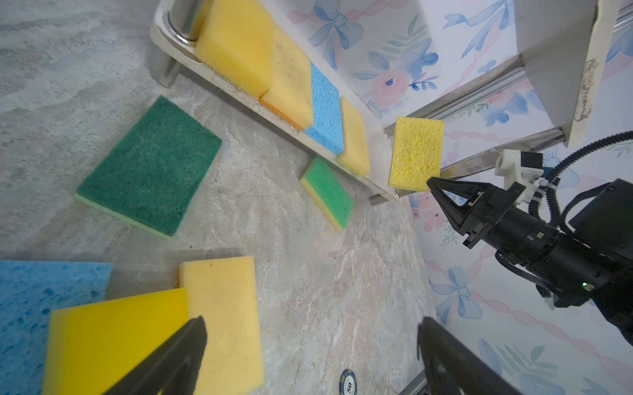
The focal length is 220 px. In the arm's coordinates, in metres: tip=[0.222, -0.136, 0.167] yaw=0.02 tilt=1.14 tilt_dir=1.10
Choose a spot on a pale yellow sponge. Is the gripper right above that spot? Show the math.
Pale yellow sponge: pixel (416, 161)
Where the gripper would land: (176, 328)
Error right in the image ≈ 0.264 m
Error up in the image ≈ 0.227 m
Image right, in the arm's axes = (cos(yaw), sin(yaw)) = (cos(0.02), sin(0.02)) = (1.000, 0.020)
Image up, in the arm's axes = (-sin(yaw), cos(yaw)) = (-0.020, 1.000)
Move = error right × image right + error up × image up = 0.264 × (1.000, 0.020) + 0.227 × (-0.020, 1.000) = (0.259, 0.232) m
Target = tip + move = (0.222, -0.136) + (0.259, 0.232) = (0.481, 0.096) m
Distance to move = √(0.259² + 0.232²) = 0.348 m
Lined up (within 0.02 m)? 0.348 ≥ 0.02, so no
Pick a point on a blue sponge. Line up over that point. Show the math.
Blue sponge: pixel (326, 130)
Where the gripper would land: (176, 328)
Error right in the image ≈ 0.112 m
Error up in the image ≈ 0.231 m
Image right, in the arm's axes = (cos(yaw), sin(yaw)) = (cos(0.02), sin(0.02)) = (1.000, 0.020)
Image up, in the arm's axes = (-sin(yaw), cos(yaw)) = (-0.020, 1.000)
Move = error right × image right + error up × image up = 0.112 × (1.000, 0.020) + 0.231 × (-0.020, 1.000) = (0.107, 0.233) m
Target = tip + move = (0.222, -0.136) + (0.107, 0.233) = (0.329, 0.097) m
Distance to move = √(0.107² + 0.233²) = 0.256 m
Already lined up (within 0.02 m)? 0.256 ≥ 0.02, so no
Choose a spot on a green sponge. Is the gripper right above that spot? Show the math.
Green sponge: pixel (143, 183)
Where the gripper would land: (176, 328)
Error right in the image ≈ -0.058 m
Error up in the image ≈ 0.103 m
Image right, in the arm's axes = (cos(yaw), sin(yaw)) = (cos(0.02), sin(0.02)) = (1.000, 0.020)
Image up, in the arm's axes = (-sin(yaw), cos(yaw)) = (-0.020, 1.000)
Move = error right × image right + error up × image up = -0.058 × (1.000, 0.020) + 0.103 × (-0.020, 1.000) = (-0.060, 0.102) m
Target = tip + move = (0.222, -0.136) + (-0.060, 0.102) = (0.162, -0.034) m
Distance to move = √((-0.060)² + 0.102²) = 0.118 m
Lined up (within 0.02 m)? 0.118 ≥ 0.02, so no
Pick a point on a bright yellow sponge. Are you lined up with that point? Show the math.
Bright yellow sponge: pixel (354, 158)
Where the gripper would land: (176, 328)
Error right in the image ≈ 0.177 m
Error up in the image ≈ 0.219 m
Image right, in the arm's axes = (cos(yaw), sin(yaw)) = (cos(0.02), sin(0.02)) = (1.000, 0.020)
Image up, in the arm's axes = (-sin(yaw), cos(yaw)) = (-0.020, 1.000)
Move = error right × image right + error up × image up = 0.177 × (1.000, 0.020) + 0.219 × (-0.020, 1.000) = (0.173, 0.223) m
Target = tip + move = (0.222, -0.136) + (0.173, 0.223) = (0.395, 0.087) m
Distance to move = √(0.173² + 0.223²) = 0.282 m
Lined up (within 0.02 m)? 0.282 ≥ 0.02, so no
